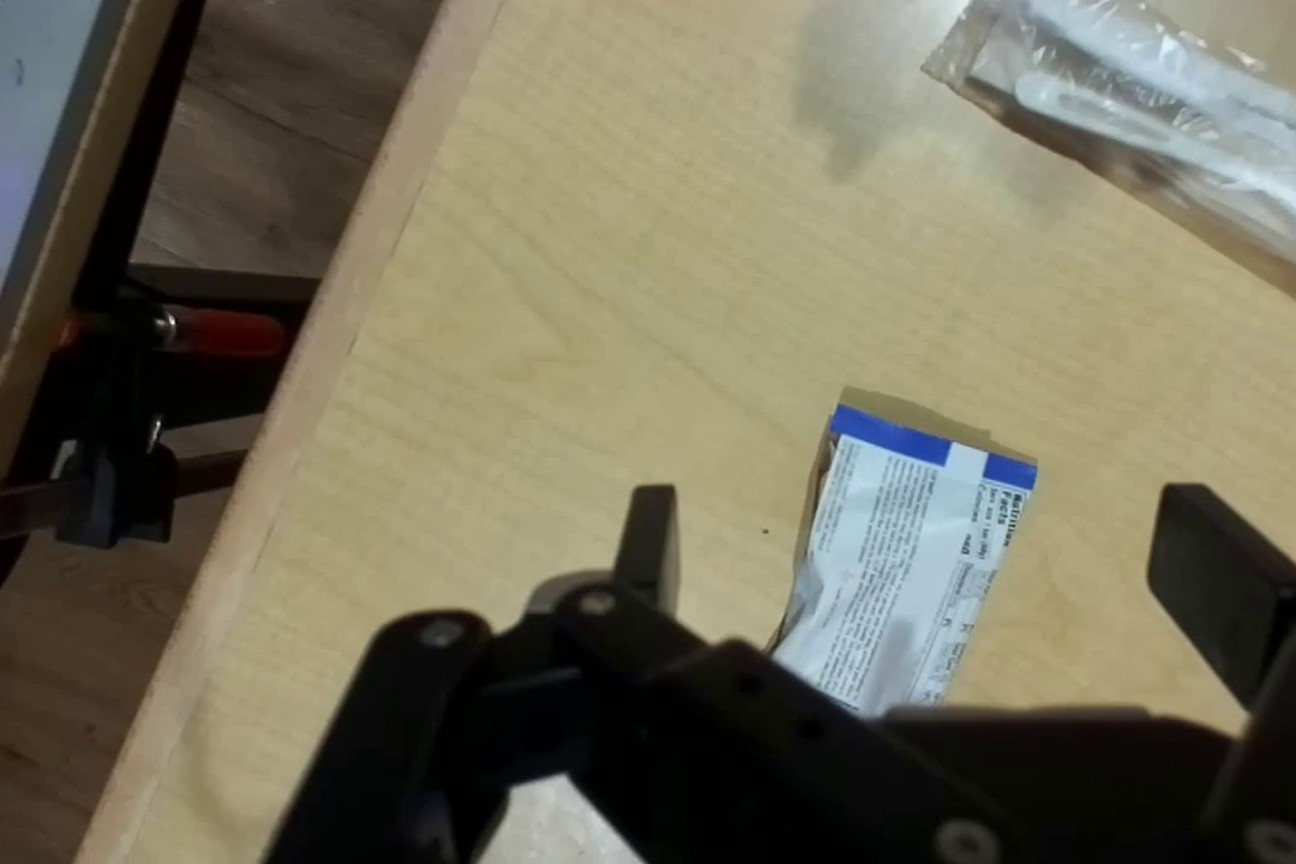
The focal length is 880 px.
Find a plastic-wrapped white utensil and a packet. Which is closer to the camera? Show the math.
Plastic-wrapped white utensil: at (1254, 144), depth ≈ 27.1 cm
Packet: at (900, 557), depth ≈ 30.4 cm
Depths: 27.1 < 30.4
Closer: plastic-wrapped white utensil
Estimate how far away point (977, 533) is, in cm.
30.3
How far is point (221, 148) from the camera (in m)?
1.11
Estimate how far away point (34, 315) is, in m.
0.31
